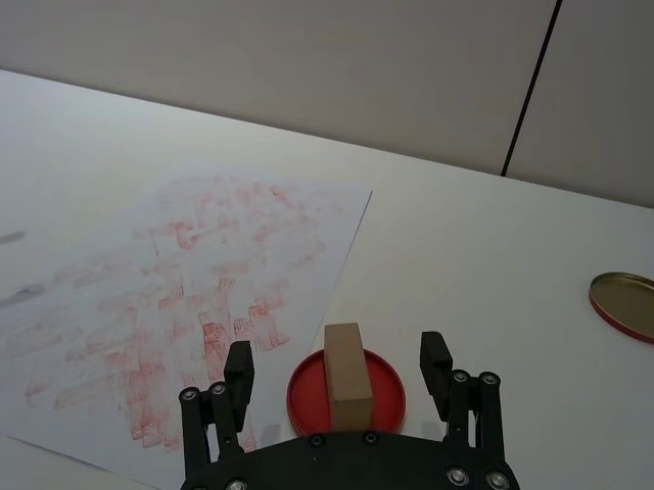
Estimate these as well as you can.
Comparing how far pixel (315, 314) and pixel (378, 133) are from the camera, the farther is pixel (378, 133).
Between pixel (246, 110) and pixel (491, 390), the one that comes first in depth is pixel (491, 390).
Pixel (129, 173) has a depth from the camera of 41 centimeters.
Of pixel (16, 81) and pixel (466, 466), the one sitting further away is pixel (16, 81).
The 3D distance between pixel (466, 466) and pixel (246, 110) comes to 49 centimeters.
